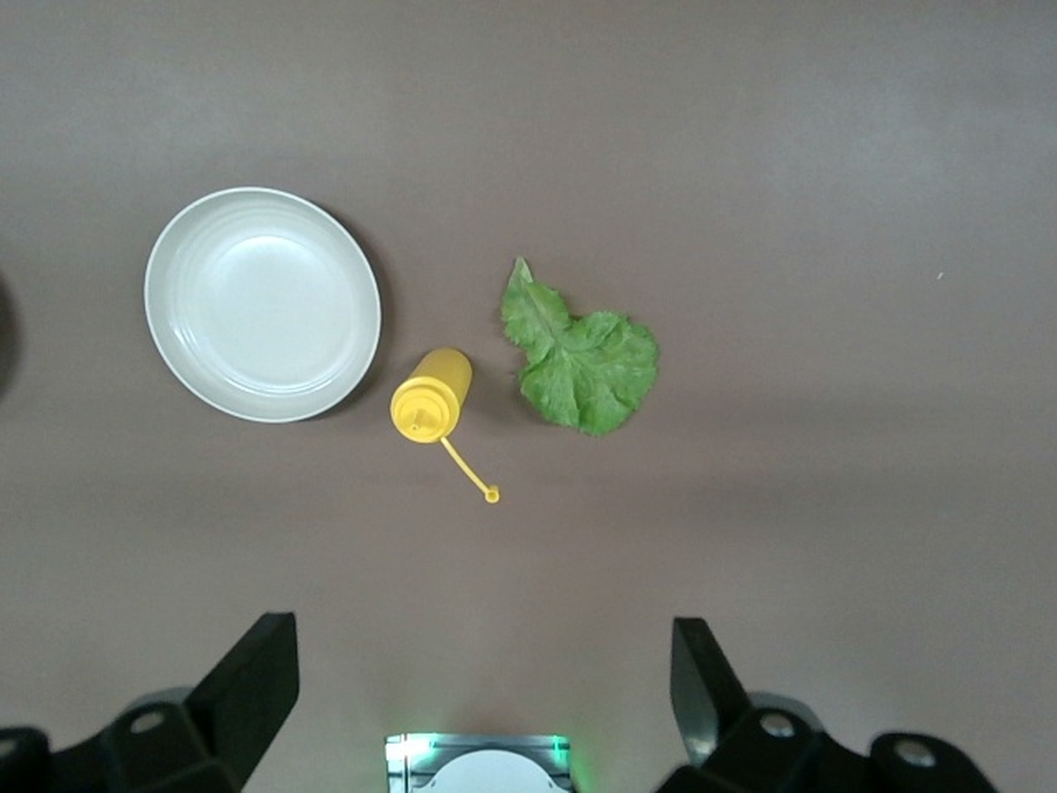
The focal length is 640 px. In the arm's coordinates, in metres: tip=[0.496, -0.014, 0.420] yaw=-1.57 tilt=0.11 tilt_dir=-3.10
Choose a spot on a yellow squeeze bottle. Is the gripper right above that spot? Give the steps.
Yellow squeeze bottle: at (426, 400)
Where the gripper would land: (513, 362)
Gap right in the picture ≈ -0.056 m
Gap up in the picture ≈ -0.001 m
Picture right, in the arm's axes = (cos(yaw), sin(yaw)) = (cos(-1.57), sin(-1.57)) = (0.001, -1.000)
Picture up, in the arm's axes = (-sin(yaw), cos(yaw)) = (1.000, 0.001)
Move = gap right × picture right + gap up × picture up = -0.056 × (0.001, -1.000) + (-0.001) × (1.000, 0.001) = (-0.001, 0.056) m
Goal = tip + move = (0.496, -0.014) + (-0.001, 0.056) = (0.495, 0.042) m
Length of the move = √((-0.001)² + 0.056²) = 0.056 m
Lined up (within 0.02 m)? 0.056 ≥ 0.02, so no
